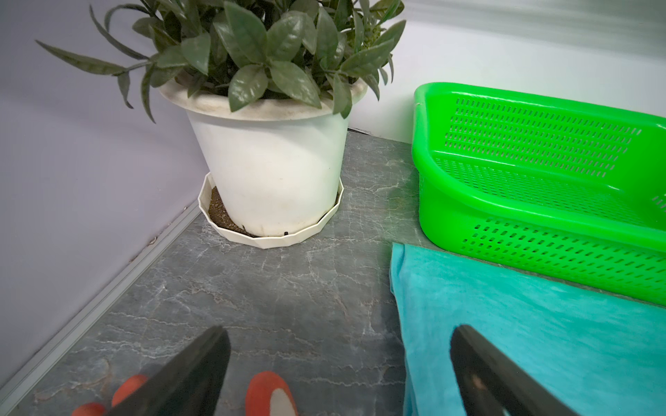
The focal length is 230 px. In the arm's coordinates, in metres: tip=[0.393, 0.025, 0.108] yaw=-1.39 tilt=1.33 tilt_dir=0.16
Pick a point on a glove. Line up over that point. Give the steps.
Glove: pixel (270, 392)
Going straight down, the gripper lands at: (323, 399)
Error right in the image ≈ -0.036 m
Error up in the image ≈ 0.000 m
Image right, in the arm's axes = (cos(yaw), sin(yaw)) = (cos(-1.39), sin(-1.39)) = (0.180, -0.984)
Image up, in the arm's axes = (-sin(yaw), cos(yaw)) = (0.984, 0.180)
Move = error right × image right + error up × image up = -0.036 × (0.180, -0.984) + 0.000 × (0.984, 0.180) = (-0.006, 0.035) m
Goal = tip + move = (0.393, 0.025) + (-0.006, 0.035) = (0.387, 0.060) m
Distance to move = √((-0.006)² + 0.035²) = 0.036 m
Already lined up (within 0.02 m)? 0.036 ≥ 0.02, so no
